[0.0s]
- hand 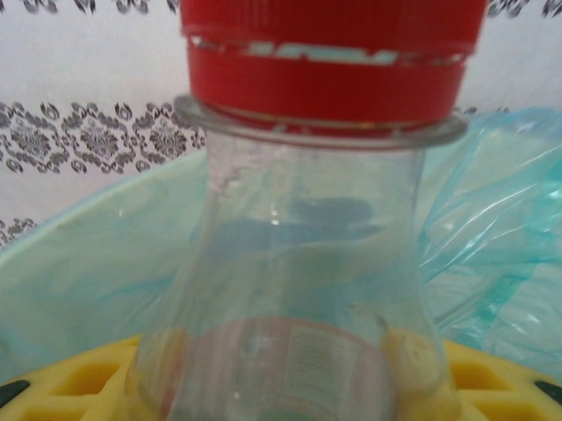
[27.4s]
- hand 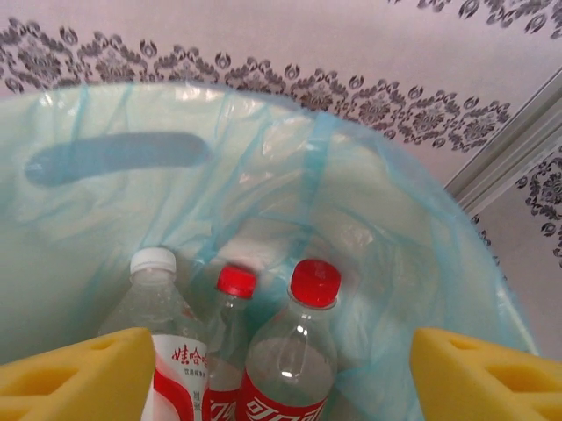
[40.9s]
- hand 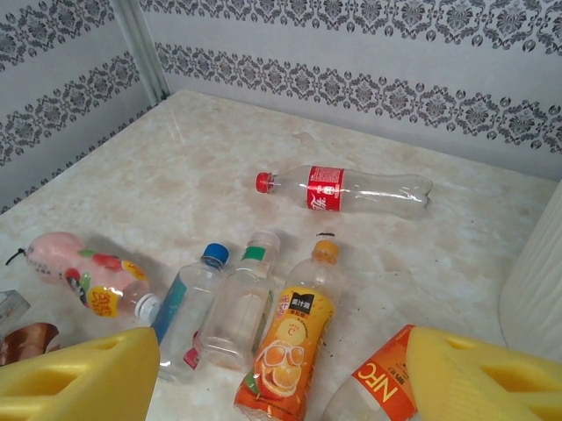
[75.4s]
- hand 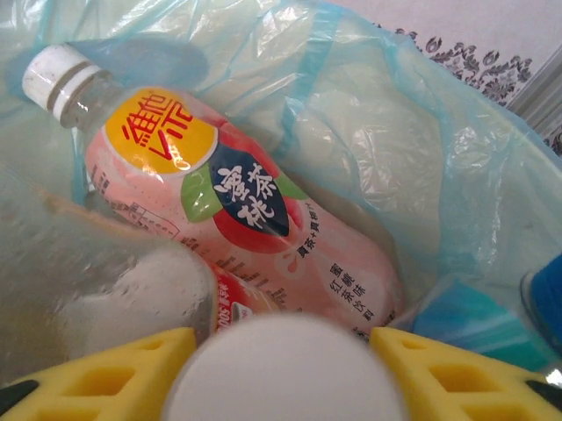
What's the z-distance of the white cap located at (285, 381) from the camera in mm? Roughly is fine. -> 66
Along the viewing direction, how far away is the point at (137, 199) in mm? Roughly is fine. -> 140
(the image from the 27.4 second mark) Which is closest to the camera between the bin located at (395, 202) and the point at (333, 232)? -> bin located at (395, 202)
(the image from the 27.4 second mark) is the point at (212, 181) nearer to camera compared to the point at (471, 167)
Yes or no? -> yes
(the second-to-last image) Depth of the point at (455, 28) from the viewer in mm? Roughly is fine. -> 457
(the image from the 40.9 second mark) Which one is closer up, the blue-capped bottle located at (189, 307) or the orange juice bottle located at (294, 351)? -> orange juice bottle
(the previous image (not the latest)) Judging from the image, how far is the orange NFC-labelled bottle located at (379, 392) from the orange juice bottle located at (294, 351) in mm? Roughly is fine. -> 80
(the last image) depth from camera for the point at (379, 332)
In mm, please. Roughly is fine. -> 90
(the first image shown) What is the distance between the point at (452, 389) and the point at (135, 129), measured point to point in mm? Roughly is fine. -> 289
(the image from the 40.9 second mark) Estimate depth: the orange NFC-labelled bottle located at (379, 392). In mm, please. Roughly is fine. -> 288
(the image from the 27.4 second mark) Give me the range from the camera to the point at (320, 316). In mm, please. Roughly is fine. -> 220
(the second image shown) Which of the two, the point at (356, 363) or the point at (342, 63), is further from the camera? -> point at (342, 63)
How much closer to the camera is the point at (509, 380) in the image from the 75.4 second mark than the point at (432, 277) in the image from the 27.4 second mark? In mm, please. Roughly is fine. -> 89
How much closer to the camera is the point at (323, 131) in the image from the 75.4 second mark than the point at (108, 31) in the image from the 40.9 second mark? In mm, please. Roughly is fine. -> 521
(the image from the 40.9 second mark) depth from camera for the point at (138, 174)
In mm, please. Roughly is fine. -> 617
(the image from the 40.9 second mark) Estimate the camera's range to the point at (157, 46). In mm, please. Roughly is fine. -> 766
